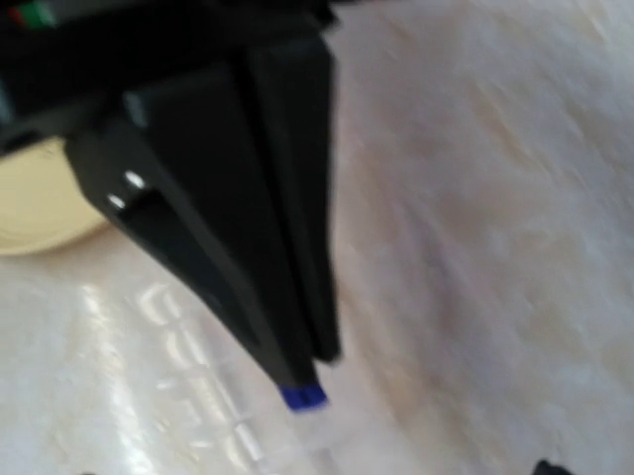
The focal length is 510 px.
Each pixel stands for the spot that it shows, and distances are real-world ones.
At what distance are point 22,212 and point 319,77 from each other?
255mm

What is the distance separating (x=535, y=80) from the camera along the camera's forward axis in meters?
0.29

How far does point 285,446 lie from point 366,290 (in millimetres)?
85

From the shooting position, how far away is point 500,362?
0.23m

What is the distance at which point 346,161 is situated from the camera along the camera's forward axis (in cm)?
28.1

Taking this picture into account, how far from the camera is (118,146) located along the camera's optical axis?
0.09 metres

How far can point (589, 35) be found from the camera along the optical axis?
30.4 centimetres

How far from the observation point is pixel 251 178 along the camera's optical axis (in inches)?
3.84

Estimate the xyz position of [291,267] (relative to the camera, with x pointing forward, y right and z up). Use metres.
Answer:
(0.118, -0.005, -0.007)

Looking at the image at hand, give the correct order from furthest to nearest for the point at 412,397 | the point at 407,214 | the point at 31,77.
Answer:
the point at 407,214
the point at 412,397
the point at 31,77

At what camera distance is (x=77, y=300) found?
0.867 feet

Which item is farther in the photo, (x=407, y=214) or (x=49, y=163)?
(x=49, y=163)

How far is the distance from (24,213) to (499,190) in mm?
279

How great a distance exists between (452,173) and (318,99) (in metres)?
0.18

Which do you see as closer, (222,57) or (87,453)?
(222,57)

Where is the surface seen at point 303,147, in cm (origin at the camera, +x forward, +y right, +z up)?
(10.6, -0.2, 1.9)

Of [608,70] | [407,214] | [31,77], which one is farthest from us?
[608,70]

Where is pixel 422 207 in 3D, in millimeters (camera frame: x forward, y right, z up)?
(266, 59, 16)

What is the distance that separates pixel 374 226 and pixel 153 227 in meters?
0.15

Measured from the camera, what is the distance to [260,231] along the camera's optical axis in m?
0.10

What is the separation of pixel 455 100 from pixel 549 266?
11.3cm

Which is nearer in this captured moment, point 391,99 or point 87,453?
point 87,453

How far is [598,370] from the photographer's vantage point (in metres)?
0.22
